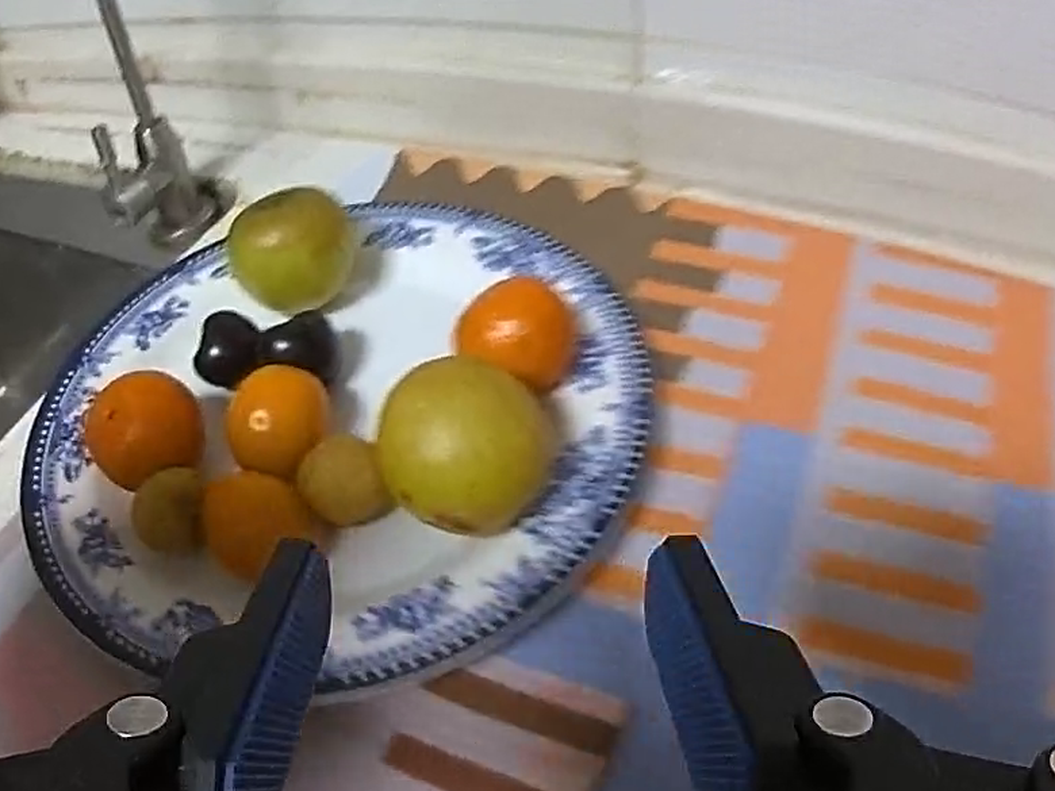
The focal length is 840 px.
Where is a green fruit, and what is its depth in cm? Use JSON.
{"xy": [463, 437], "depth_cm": 21.8}
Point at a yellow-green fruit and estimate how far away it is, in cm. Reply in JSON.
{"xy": [342, 486], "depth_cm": 23.5}
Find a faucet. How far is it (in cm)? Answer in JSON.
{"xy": [162, 192], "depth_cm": 39.7}
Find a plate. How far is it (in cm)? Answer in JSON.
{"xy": [418, 601], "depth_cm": 21.8}
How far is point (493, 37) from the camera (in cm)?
38.0
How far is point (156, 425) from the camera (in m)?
0.248
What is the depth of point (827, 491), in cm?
23.9
